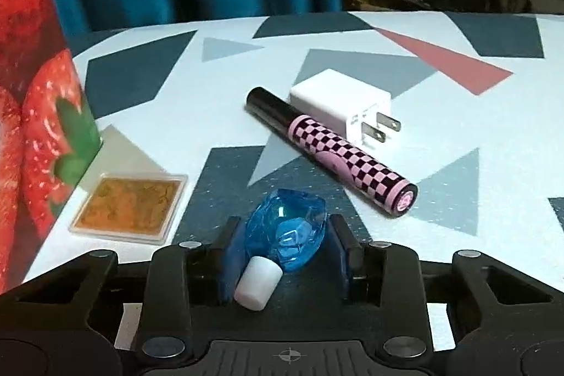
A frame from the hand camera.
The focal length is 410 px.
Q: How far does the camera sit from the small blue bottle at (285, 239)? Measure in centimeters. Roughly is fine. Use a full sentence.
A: Seen from the camera, the small blue bottle at (285, 239) lies at a depth of 13 centimeters.
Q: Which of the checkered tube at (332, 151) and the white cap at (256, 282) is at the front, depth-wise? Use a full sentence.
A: Weighing the checkered tube at (332, 151) against the white cap at (256, 282) for camera distance, the nearer is the white cap.
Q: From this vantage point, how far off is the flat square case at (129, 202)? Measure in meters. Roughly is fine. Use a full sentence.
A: Along the camera's viewing axis, the flat square case at (129, 202) is 0.20 meters out.
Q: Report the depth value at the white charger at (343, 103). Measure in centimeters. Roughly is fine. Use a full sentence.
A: The white charger at (343, 103) lies at roughly 22 centimeters from the camera.
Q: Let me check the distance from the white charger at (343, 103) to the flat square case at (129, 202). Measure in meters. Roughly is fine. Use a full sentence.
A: The direct distance between the white charger at (343, 103) and the flat square case at (129, 202) works out to 0.13 meters.
